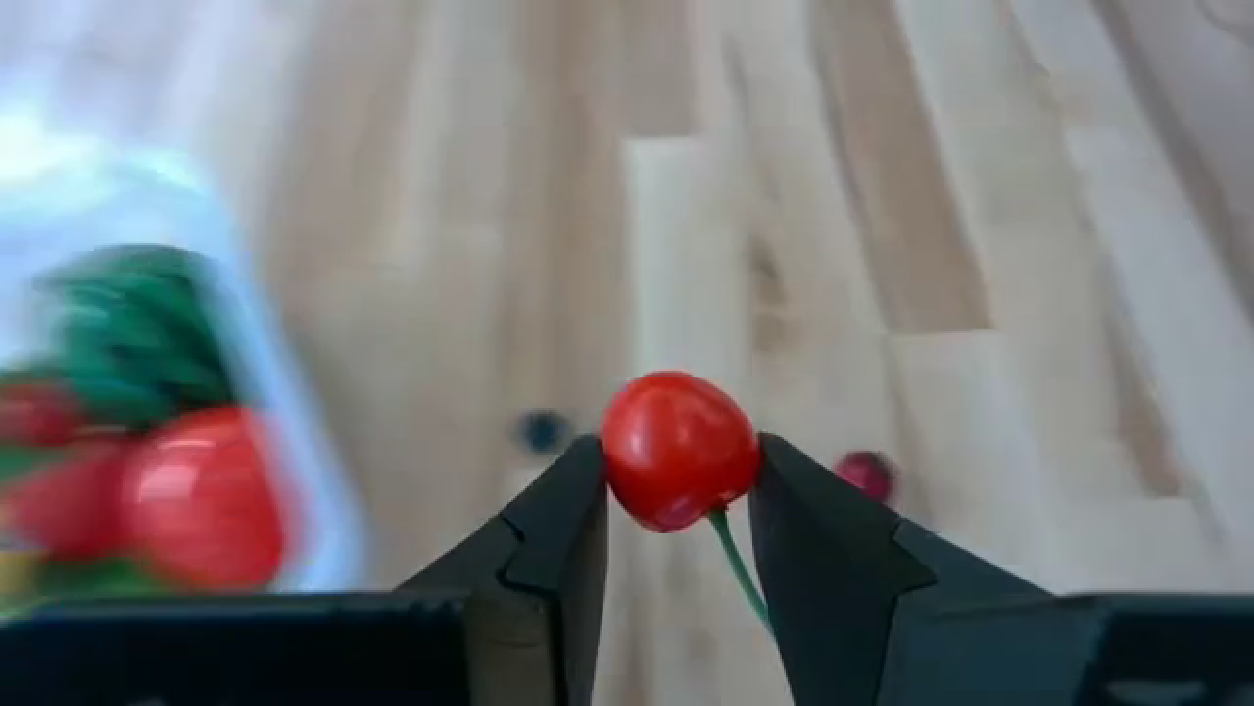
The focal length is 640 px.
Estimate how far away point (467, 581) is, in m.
0.059
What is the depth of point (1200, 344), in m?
0.224
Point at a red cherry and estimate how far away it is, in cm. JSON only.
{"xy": [865, 469], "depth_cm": 19.4}
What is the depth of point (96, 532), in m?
0.181
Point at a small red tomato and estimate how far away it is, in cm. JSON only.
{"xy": [676, 430], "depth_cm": 9.5}
